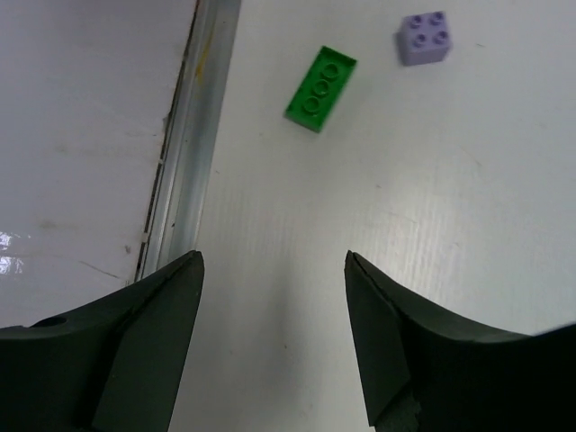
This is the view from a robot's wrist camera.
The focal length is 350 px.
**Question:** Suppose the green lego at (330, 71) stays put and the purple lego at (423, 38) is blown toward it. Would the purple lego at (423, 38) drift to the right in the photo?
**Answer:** no

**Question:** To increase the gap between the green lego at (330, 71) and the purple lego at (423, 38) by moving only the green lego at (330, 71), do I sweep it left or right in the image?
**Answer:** left

